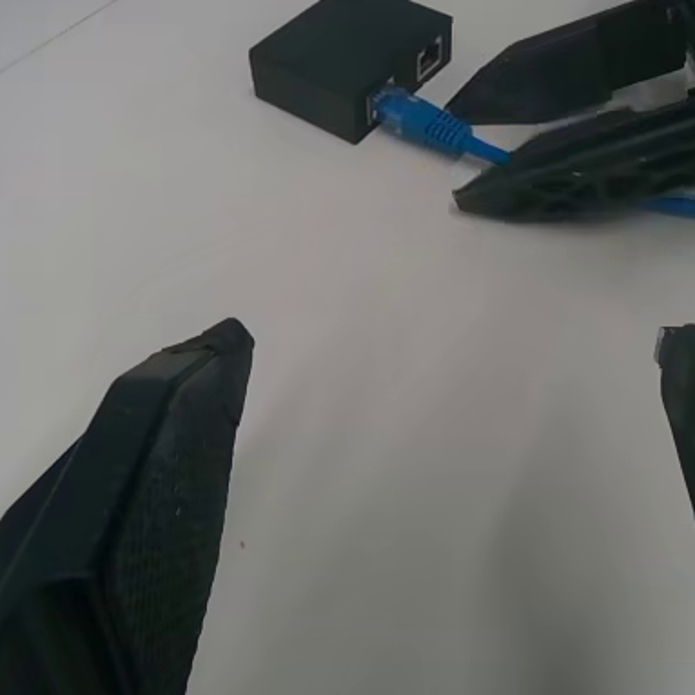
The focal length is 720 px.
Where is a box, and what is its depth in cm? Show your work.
Location: (342, 49)
Edges: (285, 112), (411, 2)
Span in the image = sqrt((411 - 285)^2 + (112 - 2)^2) = 167 px
Real span: about 5.9 cm
Distance from the camera = focal length * real span / span in the image = 720 * 5.9 / 167 = 25.4 cm
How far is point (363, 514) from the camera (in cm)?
15.4
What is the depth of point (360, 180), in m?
0.222
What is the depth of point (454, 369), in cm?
17.8
